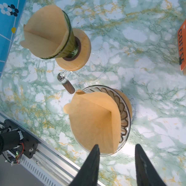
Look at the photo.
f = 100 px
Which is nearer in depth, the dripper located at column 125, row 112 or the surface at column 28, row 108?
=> the dripper located at column 125, row 112
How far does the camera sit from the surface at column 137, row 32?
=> 12.2 in
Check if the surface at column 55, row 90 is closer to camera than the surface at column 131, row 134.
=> no
